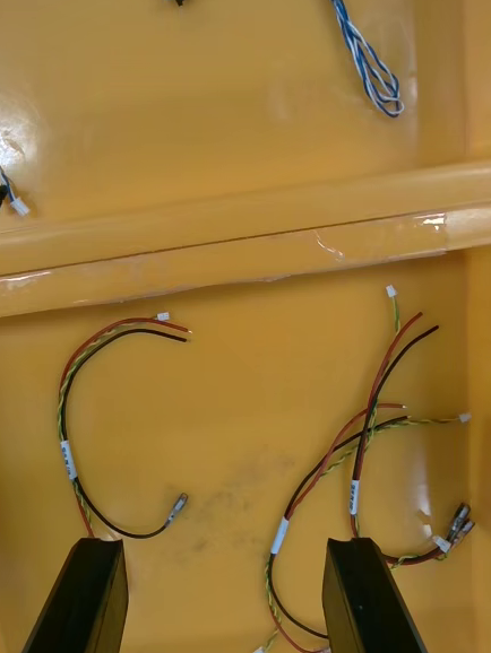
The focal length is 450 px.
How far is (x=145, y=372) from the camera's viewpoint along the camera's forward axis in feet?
0.789

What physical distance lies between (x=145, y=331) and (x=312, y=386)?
96 mm

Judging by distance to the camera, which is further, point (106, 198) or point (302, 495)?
point (302, 495)

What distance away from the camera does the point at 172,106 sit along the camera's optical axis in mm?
214

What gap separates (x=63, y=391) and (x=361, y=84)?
0.218 metres

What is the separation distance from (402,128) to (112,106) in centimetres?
14.1

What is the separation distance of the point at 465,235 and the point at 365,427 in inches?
4.74

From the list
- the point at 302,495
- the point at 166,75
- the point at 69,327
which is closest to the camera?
the point at 166,75

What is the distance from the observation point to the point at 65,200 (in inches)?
8.68

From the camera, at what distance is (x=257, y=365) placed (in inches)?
9.55

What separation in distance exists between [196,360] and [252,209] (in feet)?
0.336

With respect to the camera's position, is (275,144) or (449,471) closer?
(275,144)

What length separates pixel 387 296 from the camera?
0.782 ft

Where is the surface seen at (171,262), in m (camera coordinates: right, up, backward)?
(-0.028, 0.024, -0.166)

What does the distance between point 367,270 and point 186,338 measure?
0.101 m

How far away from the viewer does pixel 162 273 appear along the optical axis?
167 mm

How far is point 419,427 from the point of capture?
0.254m

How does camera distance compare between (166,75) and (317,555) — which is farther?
(317,555)

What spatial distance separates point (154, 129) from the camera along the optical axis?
21.6 centimetres

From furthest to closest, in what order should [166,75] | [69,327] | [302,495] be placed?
[302,495] → [69,327] → [166,75]

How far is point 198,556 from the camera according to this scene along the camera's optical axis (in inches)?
10.43

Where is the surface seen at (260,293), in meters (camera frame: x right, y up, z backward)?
(0.008, 0.017, -0.235)

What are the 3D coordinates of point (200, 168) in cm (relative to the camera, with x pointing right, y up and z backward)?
(-2.2, 7.8, -22.1)
